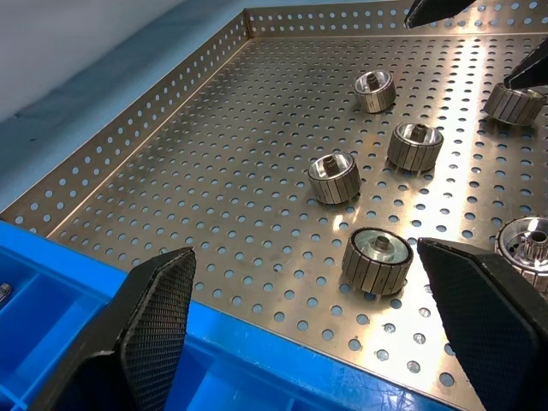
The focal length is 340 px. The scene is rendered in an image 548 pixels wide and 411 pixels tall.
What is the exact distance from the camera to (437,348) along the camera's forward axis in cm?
17.5

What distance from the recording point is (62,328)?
212mm

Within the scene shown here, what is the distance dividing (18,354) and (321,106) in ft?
1.053

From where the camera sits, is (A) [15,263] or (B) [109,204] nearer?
(A) [15,263]

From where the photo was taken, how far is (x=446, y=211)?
23.4 cm

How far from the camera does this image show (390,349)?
17.9cm

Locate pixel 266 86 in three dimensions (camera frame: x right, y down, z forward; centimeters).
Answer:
(-0.9, -14.9, 40.5)

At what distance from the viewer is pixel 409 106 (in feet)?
1.061

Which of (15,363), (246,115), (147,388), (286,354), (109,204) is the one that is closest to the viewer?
(147,388)

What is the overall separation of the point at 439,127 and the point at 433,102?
39mm

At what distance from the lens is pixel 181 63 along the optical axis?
16.38 inches

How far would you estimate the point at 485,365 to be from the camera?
7.3 cm

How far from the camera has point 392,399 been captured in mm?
109

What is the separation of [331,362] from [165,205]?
0.729 ft

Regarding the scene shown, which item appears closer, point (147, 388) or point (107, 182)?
point (147, 388)

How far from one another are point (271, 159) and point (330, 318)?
0.162m

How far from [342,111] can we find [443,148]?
109mm

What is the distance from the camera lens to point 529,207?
22.1 centimetres

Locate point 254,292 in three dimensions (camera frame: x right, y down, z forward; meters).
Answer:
(-0.012, 0.054, 0.220)

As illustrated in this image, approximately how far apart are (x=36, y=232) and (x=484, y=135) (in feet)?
1.297

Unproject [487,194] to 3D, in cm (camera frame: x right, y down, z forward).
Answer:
(15.1, -1.1, 23.5)

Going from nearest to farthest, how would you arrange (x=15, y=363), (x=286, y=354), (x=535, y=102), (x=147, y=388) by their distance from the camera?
(x=147, y=388)
(x=286, y=354)
(x=15, y=363)
(x=535, y=102)

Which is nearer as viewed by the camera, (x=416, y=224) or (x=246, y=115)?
(x=416, y=224)
